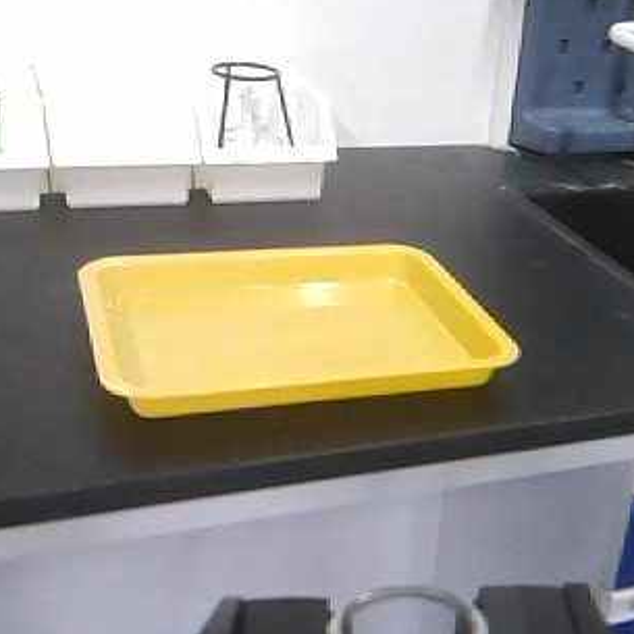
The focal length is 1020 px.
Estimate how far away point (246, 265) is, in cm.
96.6
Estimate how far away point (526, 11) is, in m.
1.421
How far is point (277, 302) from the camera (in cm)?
96.0
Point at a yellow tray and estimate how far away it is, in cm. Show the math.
Pixel: (217, 329)
Edges: (92, 341), (474, 303)
Size in the image = sqrt((474 - 92)^2 + (341 - 303)^2) = 384 px
True size ≈ 33.2 cm
Depth = focal length * true size / size in the image = 1020 * 33.2 / 384 = 88.2 cm
